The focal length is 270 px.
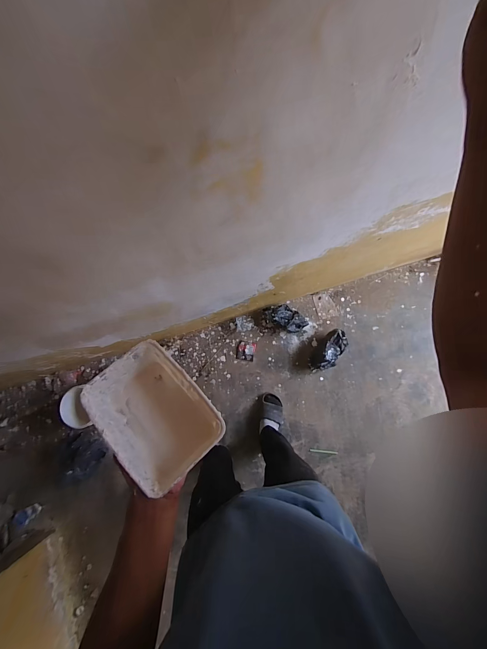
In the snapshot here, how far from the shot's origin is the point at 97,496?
4.326 feet

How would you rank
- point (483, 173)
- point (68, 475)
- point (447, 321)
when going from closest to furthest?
point (483, 173), point (447, 321), point (68, 475)

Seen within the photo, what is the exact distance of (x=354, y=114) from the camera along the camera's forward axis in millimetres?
361

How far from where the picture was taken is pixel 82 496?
1271mm

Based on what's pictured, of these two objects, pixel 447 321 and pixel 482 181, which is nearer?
pixel 482 181

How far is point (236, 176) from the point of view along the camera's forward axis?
0.417 meters

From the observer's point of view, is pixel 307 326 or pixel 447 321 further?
pixel 307 326

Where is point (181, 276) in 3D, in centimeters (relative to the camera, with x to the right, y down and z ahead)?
(-16.3, -12.5, 72.1)

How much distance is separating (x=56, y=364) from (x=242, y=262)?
1.047 metres

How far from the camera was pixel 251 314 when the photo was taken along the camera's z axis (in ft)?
4.437

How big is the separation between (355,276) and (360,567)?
1297 mm

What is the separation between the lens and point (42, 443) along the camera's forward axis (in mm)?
1306

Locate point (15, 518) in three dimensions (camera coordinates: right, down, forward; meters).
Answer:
(-1.021, 0.870, 1.227)

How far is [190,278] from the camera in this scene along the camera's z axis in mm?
743

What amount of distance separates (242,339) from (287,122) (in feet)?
3.515

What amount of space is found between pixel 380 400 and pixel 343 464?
1.129 feet

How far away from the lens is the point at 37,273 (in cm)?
53.7

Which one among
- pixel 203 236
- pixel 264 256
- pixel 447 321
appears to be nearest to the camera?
pixel 447 321

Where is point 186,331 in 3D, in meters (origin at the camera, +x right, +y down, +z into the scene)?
(-0.277, 0.035, 1.331)

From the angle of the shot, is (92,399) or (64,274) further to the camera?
(64,274)

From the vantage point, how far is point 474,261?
0.784 ft

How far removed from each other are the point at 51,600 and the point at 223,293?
57.71 inches

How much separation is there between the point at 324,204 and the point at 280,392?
0.944 metres
